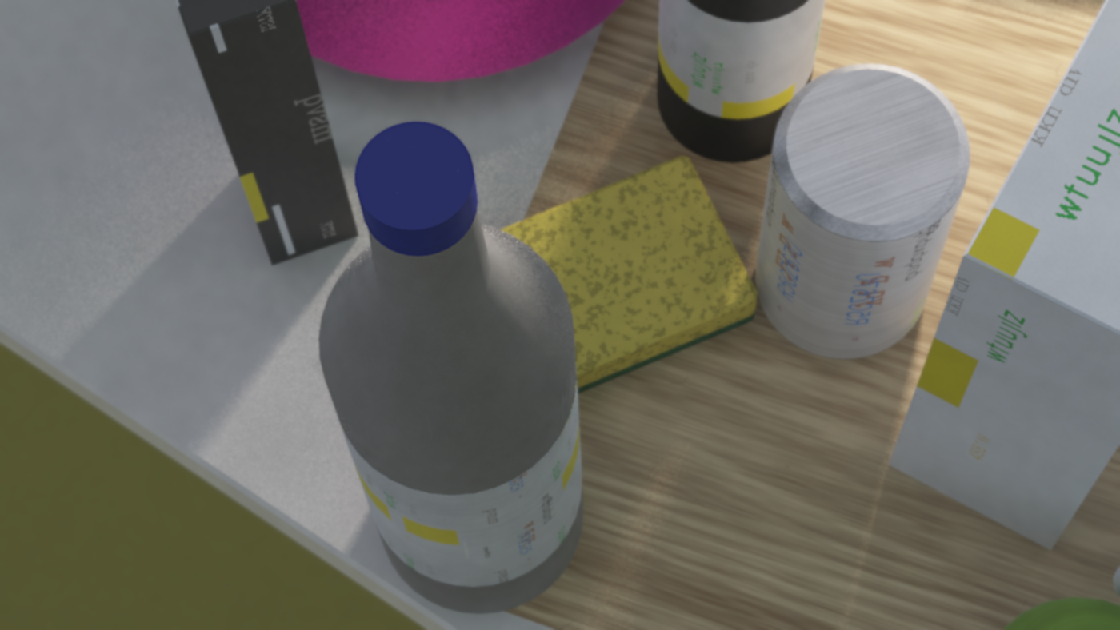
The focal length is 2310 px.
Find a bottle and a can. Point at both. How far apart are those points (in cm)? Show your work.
Bottle: at (454, 382), depth: about 64.8 cm
Can: at (858, 209), depth: about 76.7 cm
Difference in the image plane: about 14.0 cm
Depth difference = 76.7 - 64.8 = 11.9 cm
Distance = sqrt(difference in the image plane^2 + depth difference^2) = sqrt(14.0^2 + 11.9^2) = 18.4 cm
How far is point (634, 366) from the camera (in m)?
0.873
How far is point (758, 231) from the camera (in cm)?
89.7
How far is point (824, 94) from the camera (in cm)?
78.2
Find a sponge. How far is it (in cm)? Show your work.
Pixel: (642, 269)
Edges: (598, 190), (668, 355)
Size in the image = sqrt((668 - 598)^2 + (355 - 190)^2) = 179 px
Real size: about 6.9 cm
Distance = focal length * real size / size in the image = 2310 * 6.9 / 179 = 89.0 cm
